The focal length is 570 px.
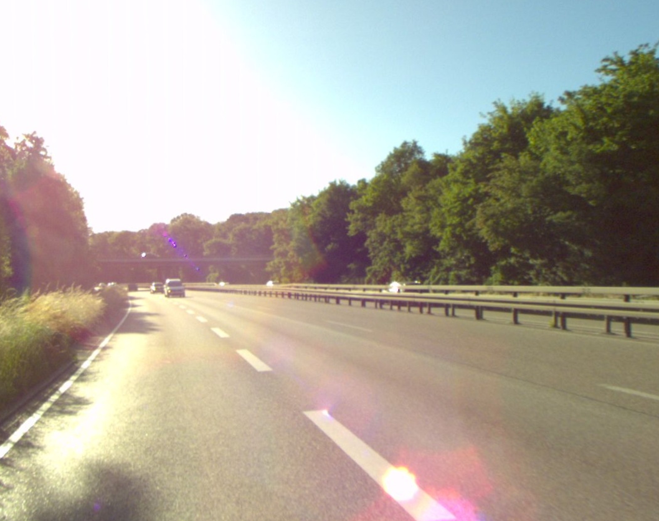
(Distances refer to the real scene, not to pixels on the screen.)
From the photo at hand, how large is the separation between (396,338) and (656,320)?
533 centimetres

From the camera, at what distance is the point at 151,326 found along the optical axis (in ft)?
65.7

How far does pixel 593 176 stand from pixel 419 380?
94.1 feet

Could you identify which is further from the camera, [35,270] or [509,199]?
[509,199]

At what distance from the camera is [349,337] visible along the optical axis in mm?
15721

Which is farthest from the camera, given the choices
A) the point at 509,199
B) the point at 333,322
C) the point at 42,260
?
the point at 509,199

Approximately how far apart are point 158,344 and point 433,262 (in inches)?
1837

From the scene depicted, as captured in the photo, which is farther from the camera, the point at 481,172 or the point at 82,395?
the point at 481,172

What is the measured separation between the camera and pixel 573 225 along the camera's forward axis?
37.6m

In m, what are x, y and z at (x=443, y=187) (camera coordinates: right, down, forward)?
(10.26, -7.01, 59.89)

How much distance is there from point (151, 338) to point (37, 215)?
3096 cm

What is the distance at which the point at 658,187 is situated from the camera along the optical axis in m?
33.9

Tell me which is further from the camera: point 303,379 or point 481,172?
point 481,172

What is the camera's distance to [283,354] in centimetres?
1281

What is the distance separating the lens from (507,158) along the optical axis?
155ft

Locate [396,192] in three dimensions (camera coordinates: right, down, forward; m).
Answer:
(6.75, -7.78, 69.25)

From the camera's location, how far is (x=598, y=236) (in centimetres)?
3618

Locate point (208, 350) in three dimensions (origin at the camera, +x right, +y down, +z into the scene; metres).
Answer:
(-2.99, 2.16, 13.16)

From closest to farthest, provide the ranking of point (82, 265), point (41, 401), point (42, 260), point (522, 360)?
1. point (41, 401)
2. point (522, 360)
3. point (42, 260)
4. point (82, 265)

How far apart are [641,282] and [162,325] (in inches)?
1141

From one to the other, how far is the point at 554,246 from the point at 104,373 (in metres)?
35.7

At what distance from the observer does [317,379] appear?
9556mm

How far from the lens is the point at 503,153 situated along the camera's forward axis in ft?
156
